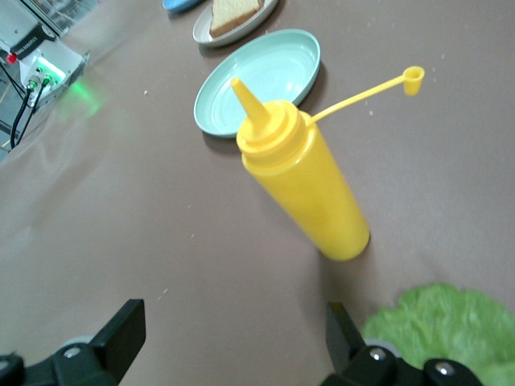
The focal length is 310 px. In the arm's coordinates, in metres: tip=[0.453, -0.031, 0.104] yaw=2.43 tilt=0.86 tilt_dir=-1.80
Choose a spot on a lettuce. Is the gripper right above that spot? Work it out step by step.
Lettuce: pixel (451, 322)
Spot straight below the gripper: (311, 340)
Error right in the picture ≈ 0.099 m
Error up in the picture ≈ 0.001 m
Picture right, in the arm's axes = (cos(yaw), sin(yaw)) = (cos(2.43), sin(2.43)) = (-0.757, 0.653)
Picture up, in the arm's axes = (-sin(yaw), cos(yaw)) = (-0.653, -0.757)
Move = error right × picture right + error up × picture up = 0.099 × (-0.757, 0.653) + 0.001 × (-0.653, -0.757) = (-0.076, 0.064) m
New position = tip + move = (0.453, -0.031) + (-0.076, 0.064) = (0.377, 0.033) m
Distance to move = √((-0.076)² + 0.064²) = 0.099 m
Lined up (within 0.02 m)? 0.099 ≥ 0.02, so no
